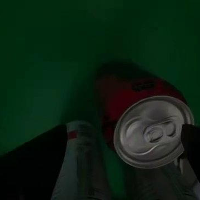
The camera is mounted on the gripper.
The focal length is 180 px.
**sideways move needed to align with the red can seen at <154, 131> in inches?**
right: 0.9

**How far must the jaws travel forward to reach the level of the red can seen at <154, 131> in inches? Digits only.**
0.3

